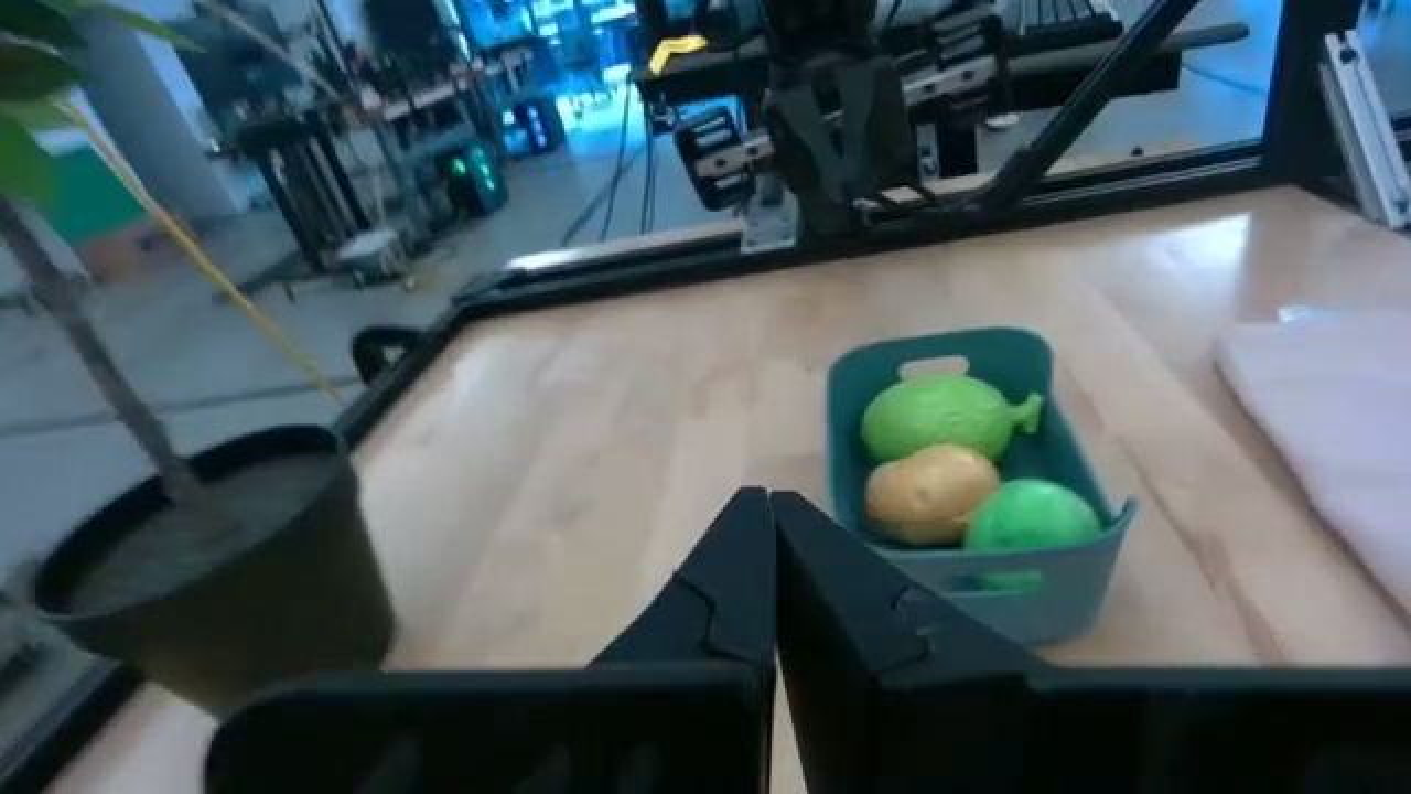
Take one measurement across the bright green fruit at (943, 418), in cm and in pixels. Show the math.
True span ≈ 8.1 cm
Edges: (862, 420), (1039, 416)
Span in the image = sqrt((1039 - 862)^2 + (420 - 416)^2) = 177 px
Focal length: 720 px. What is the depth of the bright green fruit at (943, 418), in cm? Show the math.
Depth = focal length * true span / span in the image = 720 * 8.1 / 177 = 32.9 cm
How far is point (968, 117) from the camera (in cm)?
39.6
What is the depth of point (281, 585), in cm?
27.3
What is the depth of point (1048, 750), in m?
0.037
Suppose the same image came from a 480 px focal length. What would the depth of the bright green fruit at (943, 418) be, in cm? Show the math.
Depth = focal length * true span / span in the image = 480 * 8.1 / 177 = 22.0 cm
